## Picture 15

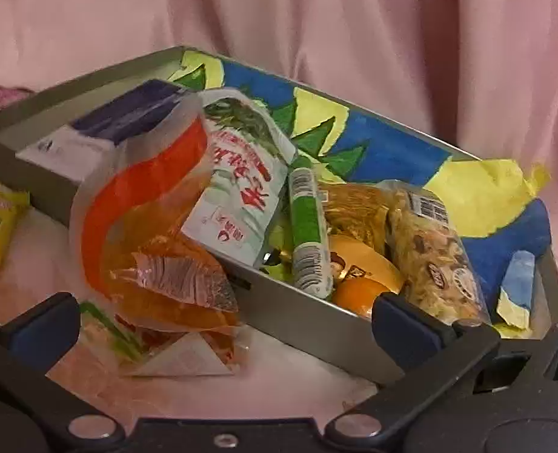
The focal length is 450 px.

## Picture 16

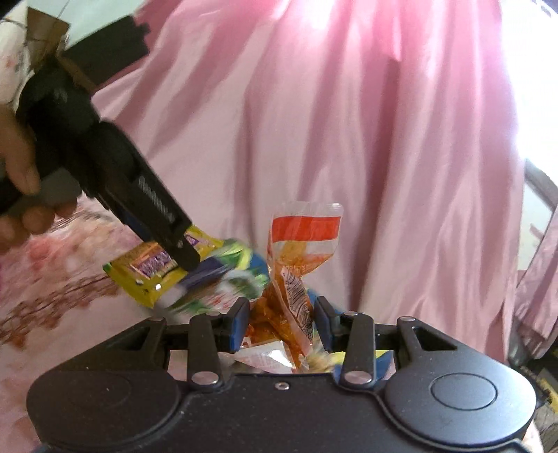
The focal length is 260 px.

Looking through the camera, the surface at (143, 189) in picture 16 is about 137 mm away.
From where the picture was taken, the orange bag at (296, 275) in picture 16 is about 125 mm away.
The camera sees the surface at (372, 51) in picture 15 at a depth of 401 mm.
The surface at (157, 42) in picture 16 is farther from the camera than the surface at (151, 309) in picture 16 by 109 mm.
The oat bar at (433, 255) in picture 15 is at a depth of 225 mm.
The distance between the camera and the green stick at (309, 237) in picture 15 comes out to 219 mm.
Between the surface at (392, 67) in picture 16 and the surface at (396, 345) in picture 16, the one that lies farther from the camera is the surface at (392, 67) in picture 16.
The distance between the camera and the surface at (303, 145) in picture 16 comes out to 436 mm.
